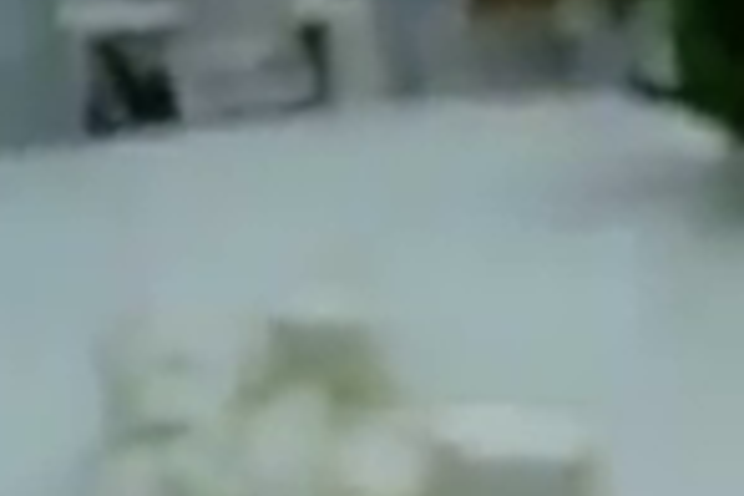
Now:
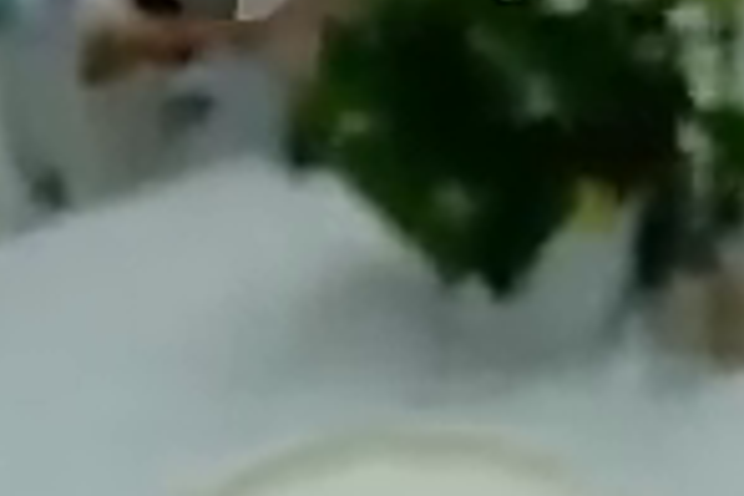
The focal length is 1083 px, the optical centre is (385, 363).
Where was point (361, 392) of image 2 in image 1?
[649, 224]
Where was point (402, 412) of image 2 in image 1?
[679, 239]
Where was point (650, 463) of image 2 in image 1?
out of view
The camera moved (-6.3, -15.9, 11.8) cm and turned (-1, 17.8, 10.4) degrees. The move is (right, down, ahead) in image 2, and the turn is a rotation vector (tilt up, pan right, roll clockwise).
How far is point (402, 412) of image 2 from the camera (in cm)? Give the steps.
Match in image 1: (679, 239)
Lens distortion: too large to triangulate
Depth by eye ≈ 72.1 cm
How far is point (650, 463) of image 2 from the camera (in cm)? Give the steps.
Match in image 1: out of view, so can't triangulate
Depth by eye ≈ 64.3 cm
